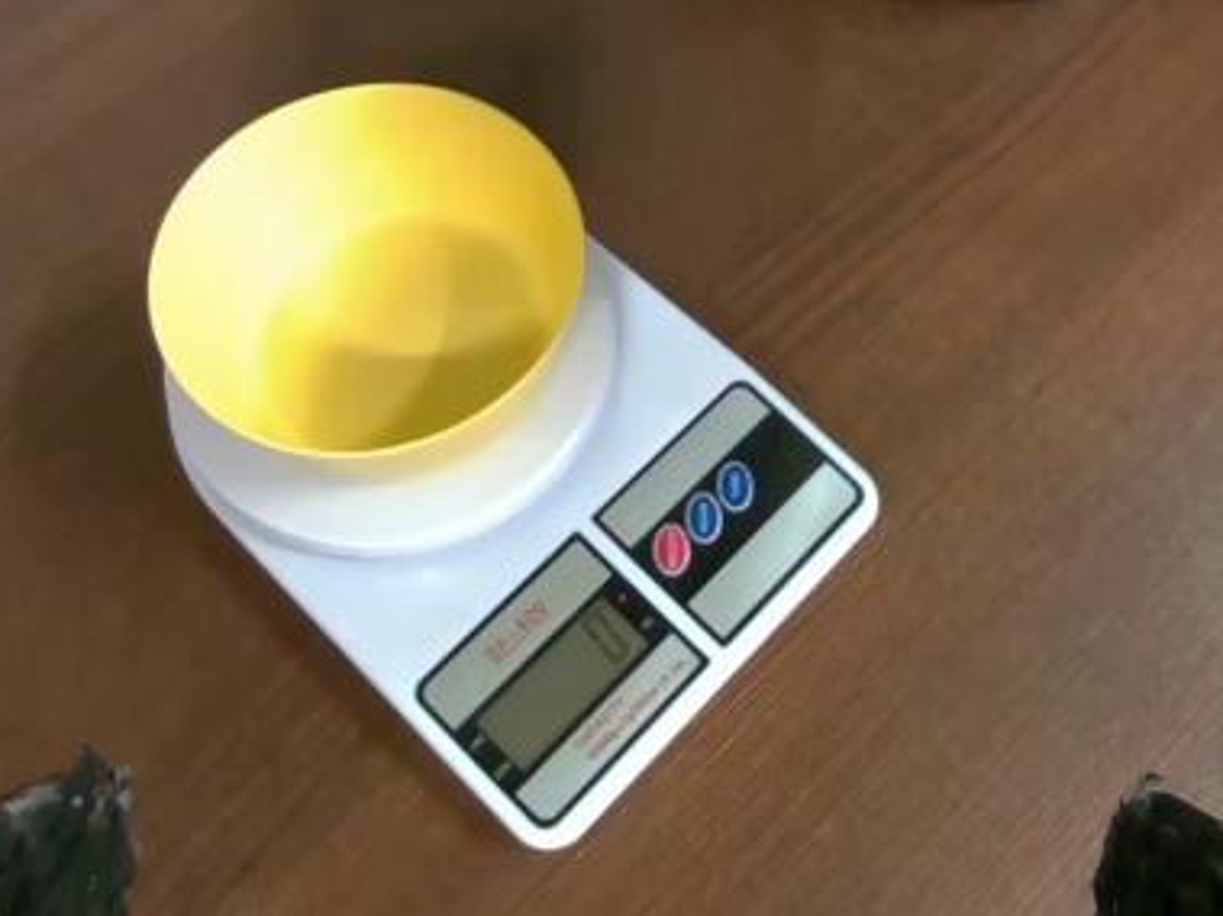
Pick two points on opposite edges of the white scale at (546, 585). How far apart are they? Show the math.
True size ~ 15.0 cm
Edge pixels: (338, 643), (673, 308)
Size in pixels = sqrt((673 - 338)**2 + (643 - 308)**2) = 474 px
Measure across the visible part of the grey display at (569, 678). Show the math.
True size ~ 5.2 cm
Edge pixels: (500, 748), (627, 620)
Size in pixels = sqrt((627 - 500)**2 + (748 - 620)**2) = 180 px
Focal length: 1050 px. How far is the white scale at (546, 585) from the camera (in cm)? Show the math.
Depth = focal length * true size / size in pixels = 1050 * 15.0 / 474 = 33.2 cm
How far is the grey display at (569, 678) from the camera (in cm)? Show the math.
Depth = focal length * true size / size in pixels = 1050 * 5.2 / 180 = 30.3 cm
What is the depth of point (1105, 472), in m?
0.349
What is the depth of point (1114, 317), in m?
0.372
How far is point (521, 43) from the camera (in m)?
0.428
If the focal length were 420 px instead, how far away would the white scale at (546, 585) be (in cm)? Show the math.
Depth = focal length * true size / size in pixels = 420 * 15.0 / 474 = 13.3 cm
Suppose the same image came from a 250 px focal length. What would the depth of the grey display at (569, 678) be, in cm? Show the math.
Depth = focal length * true size / size in pixels = 250 * 5.2 / 180 = 7.2 cm
